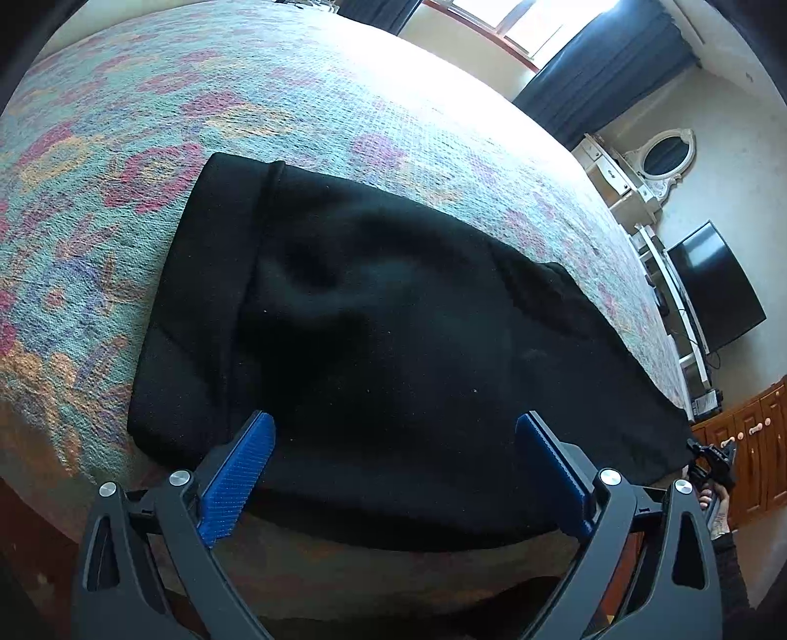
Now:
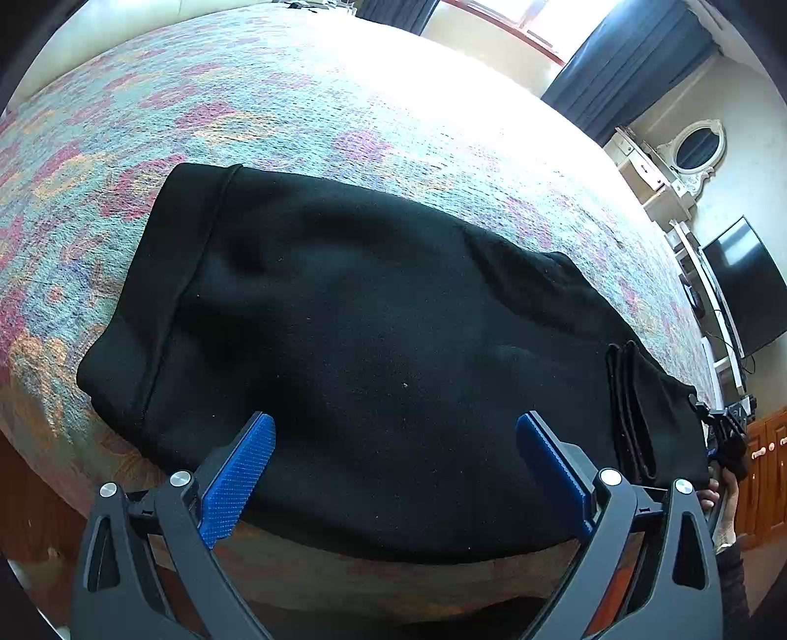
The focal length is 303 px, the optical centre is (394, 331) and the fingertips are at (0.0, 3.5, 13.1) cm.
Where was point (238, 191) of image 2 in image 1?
[288, 189]
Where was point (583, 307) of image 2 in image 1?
[577, 312]
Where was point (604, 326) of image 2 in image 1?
[594, 328]
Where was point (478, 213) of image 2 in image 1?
[487, 225]
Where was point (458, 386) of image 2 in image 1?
[501, 388]
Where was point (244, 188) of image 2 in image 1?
[294, 187]
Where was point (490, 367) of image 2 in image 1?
[523, 370]
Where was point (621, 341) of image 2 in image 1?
[609, 342]
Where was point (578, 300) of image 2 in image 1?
[574, 306]
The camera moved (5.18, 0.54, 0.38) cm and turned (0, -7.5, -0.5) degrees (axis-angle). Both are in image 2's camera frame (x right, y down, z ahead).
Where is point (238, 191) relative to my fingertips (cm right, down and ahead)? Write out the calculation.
In image 1: (288, 189)
Lens distortion: too large to triangulate
Estimated depth ≈ 14.1 cm
Right of the camera ≈ -8.8 cm
Down from the camera ≈ -7.9 cm
From the fingertips = (right, down, depth) − fingertips = (-8.8, -7.9, 14.1) − (0.0, 3.5, 13.1) = (-8.8, -11.4, 1.0) cm
Is that point where the fingertips would close? no
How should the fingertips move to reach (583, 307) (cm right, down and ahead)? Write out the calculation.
In image 1: (577, 312)
Lens distortion: too large to triangulate
Estimated depth ≈ 24.1 cm
Right of the camera ≈ 17.5 cm
Down from the camera ≈ -2.2 cm
From the fingertips = (right, down, depth) − fingertips = (17.5, -2.2, 24.1) − (0.0, 3.5, 13.1) = (17.5, -5.7, 11.0) cm
Is that point where the fingertips would close? no
